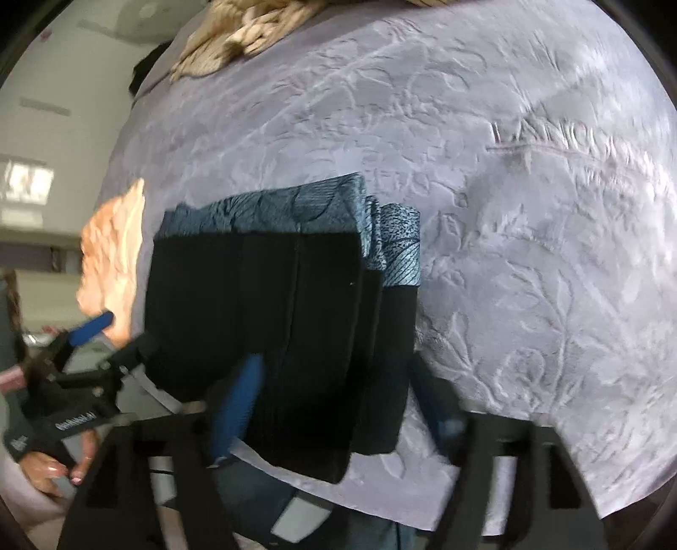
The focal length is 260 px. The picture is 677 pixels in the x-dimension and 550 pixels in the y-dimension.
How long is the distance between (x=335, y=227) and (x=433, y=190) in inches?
3.49

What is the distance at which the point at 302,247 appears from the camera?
0.168 meters

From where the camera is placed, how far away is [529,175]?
142 mm

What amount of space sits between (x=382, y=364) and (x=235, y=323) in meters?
0.112

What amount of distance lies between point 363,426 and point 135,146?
29.14 inches

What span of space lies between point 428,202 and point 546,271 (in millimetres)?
101

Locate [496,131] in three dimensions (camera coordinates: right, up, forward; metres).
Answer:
(0.134, 0.127, 0.153)

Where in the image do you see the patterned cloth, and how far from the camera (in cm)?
(321, 207), 15.8 cm

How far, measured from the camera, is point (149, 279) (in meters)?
0.261

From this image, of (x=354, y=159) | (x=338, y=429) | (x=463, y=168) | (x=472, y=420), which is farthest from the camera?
(x=354, y=159)

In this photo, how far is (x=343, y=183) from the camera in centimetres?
15.4

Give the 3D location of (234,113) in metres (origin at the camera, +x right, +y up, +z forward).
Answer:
(-0.135, 0.238, 0.281)

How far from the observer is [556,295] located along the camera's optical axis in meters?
0.119

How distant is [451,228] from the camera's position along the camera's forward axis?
0.172 m

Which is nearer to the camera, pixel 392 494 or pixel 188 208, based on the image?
pixel 392 494

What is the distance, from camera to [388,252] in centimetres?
16.3

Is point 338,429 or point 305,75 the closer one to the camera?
point 338,429

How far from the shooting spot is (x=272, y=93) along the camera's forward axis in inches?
9.91

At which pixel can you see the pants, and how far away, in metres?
(271, 338), 0.166 metres
